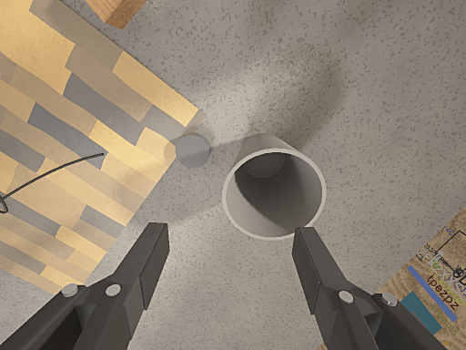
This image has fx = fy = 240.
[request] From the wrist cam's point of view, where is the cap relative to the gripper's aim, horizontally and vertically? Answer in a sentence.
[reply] To face the cap head-on, the hand should translate 1.8 inches to the left and 0.3 inches up.
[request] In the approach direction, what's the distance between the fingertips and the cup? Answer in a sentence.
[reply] The cup lies ahead of the gripper tips, along the gripper axis, by 5.2 inches.
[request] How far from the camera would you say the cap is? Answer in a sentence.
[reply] In this image, the depth of the cap is roughly 10.5 inches.
